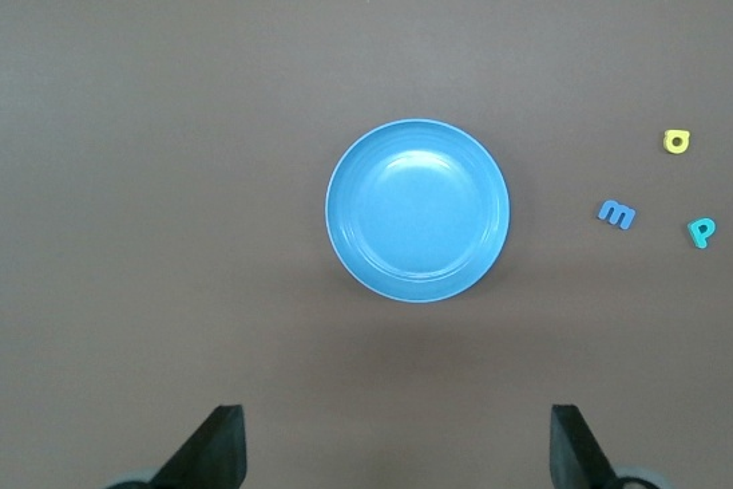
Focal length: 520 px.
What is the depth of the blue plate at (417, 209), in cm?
55.7
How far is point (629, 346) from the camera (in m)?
0.592
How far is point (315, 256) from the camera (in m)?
0.592
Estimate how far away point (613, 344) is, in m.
0.592
